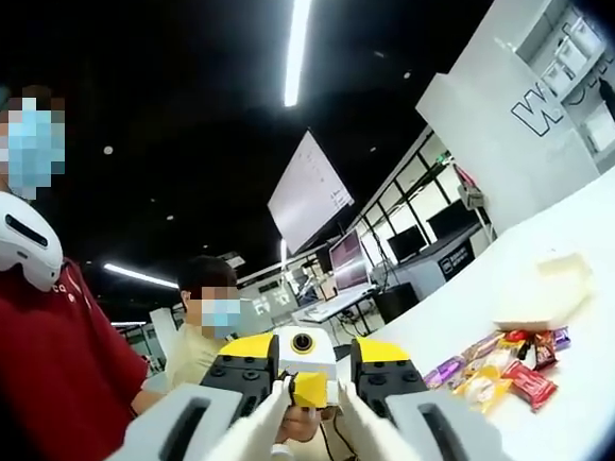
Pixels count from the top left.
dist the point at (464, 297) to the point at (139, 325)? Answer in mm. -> That's roughly 6521 mm.
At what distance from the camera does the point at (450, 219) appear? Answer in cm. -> Estimated at 308.7 cm.
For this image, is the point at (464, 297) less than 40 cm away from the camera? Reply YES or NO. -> NO.
